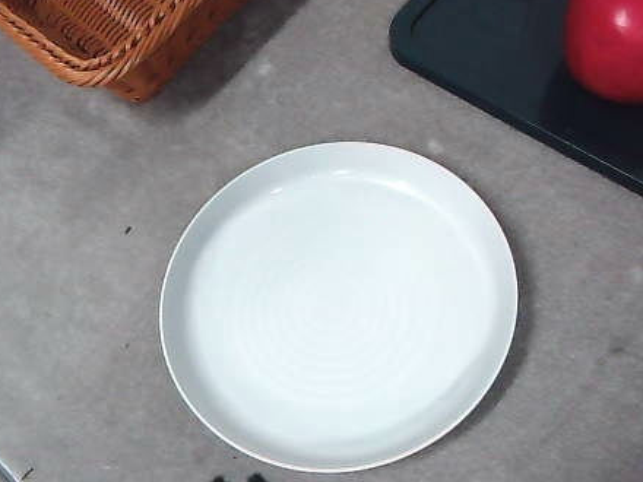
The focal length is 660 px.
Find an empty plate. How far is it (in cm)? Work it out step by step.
Position in the image: (193, 285)
Edges: (160, 307), (516, 307)
Span in pixels = 516 - 160 = 356 px
Actual span ≈ 18.5 cm
Depth = focal length · actual span / span in pixels = 660 · 18.5 / 356 = 34.3 cm
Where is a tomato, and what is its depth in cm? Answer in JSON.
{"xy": [630, 41], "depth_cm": 30.4}
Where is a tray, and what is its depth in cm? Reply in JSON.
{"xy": [487, 51], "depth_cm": 38.5}
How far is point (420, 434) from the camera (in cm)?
31.6
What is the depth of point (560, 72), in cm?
36.9
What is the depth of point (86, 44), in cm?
46.8
